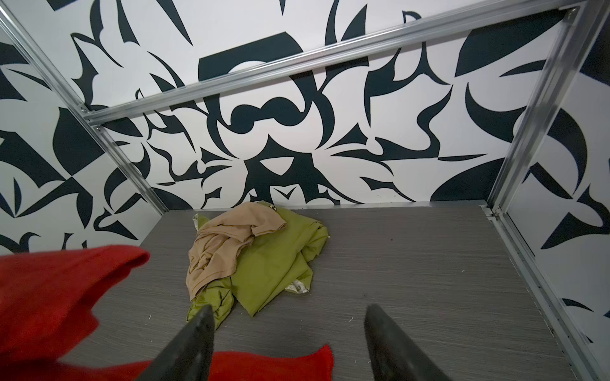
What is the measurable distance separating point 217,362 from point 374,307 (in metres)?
0.065

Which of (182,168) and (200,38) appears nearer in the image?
(200,38)

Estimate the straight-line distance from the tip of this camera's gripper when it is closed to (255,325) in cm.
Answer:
47.0

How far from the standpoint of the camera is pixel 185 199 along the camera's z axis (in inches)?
35.49

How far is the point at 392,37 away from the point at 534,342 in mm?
552

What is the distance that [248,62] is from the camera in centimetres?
50.9

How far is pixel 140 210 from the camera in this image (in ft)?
2.913

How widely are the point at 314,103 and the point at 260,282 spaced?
43.9 cm

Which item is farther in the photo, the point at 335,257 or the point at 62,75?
the point at 62,75

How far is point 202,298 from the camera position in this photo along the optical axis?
0.533 meters

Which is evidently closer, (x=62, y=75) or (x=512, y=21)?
(x=512, y=21)

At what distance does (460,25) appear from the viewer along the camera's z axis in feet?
1.187

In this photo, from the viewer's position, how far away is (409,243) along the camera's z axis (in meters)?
0.539

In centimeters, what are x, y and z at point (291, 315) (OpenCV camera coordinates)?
(0.1, 26.3, 48.8)

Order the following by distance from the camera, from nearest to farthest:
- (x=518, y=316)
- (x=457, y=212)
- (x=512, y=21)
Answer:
(x=512, y=21) < (x=518, y=316) < (x=457, y=212)

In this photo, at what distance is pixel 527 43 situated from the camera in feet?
1.226

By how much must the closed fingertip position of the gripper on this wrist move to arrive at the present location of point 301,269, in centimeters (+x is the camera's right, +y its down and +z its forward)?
(2.7, 13.0, 44.1)

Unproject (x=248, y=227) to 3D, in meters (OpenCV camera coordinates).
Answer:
(-0.127, 0.098, 0.627)

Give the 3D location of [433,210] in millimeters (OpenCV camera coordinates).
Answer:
(395, 46, 590)

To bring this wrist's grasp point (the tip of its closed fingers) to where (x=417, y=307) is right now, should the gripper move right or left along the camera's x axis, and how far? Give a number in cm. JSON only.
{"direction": "right", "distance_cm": 25.9}

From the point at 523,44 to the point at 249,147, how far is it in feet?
2.055

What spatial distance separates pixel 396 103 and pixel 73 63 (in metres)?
0.883

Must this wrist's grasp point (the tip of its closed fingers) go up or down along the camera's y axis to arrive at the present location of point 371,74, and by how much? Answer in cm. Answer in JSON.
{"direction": "up", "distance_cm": 28.9}

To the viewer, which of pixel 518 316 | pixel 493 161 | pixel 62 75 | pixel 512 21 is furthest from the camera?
pixel 62 75

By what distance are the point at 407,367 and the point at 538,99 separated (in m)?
0.612

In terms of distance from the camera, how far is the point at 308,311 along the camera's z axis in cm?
48.3

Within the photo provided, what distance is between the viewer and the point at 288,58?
0.467 m
